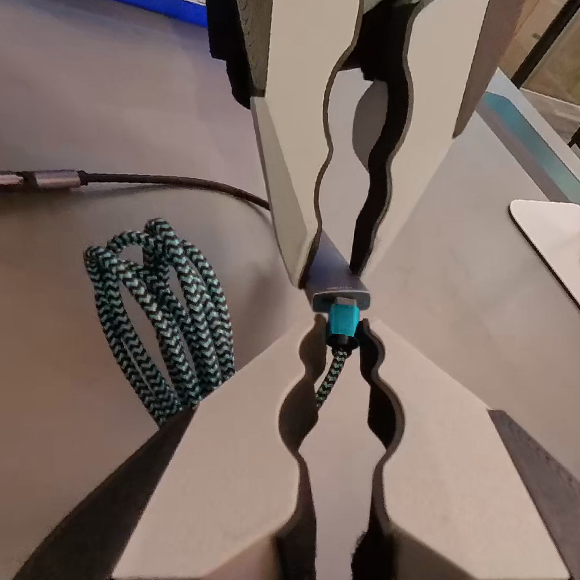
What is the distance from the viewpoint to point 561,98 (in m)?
3.766

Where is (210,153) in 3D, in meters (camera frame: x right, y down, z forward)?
(-0.045, -0.080, 0.312)

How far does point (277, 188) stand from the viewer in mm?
163

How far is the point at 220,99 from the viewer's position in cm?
35.7

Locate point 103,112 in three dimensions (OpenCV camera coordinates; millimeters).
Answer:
(-101, -96, 297)

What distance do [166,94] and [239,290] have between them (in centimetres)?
16.1

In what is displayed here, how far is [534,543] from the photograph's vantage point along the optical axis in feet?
0.192

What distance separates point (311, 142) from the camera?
15.6 cm

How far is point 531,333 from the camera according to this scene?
319 mm

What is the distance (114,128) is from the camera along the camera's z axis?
0.292 m

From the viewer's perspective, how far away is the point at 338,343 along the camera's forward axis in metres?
0.142

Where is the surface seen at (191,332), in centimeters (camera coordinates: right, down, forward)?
(-2.3, 1.2, 11.6)

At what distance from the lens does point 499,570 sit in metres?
0.055
